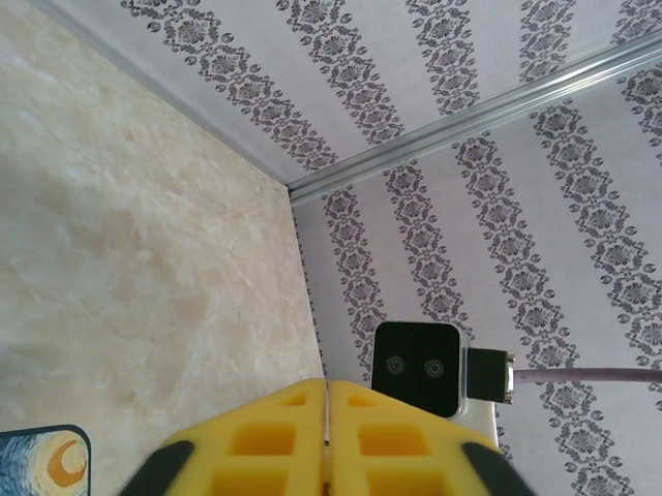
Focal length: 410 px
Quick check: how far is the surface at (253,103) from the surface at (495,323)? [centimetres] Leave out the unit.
50.8
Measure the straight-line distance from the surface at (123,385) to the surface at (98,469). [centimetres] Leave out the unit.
6.1
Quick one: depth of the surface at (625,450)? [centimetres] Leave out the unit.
54.7
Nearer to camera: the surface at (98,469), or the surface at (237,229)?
surface at (98,469)
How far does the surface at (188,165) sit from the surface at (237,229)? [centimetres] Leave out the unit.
10.7
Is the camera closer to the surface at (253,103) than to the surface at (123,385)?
no
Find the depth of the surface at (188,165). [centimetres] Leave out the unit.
49.9
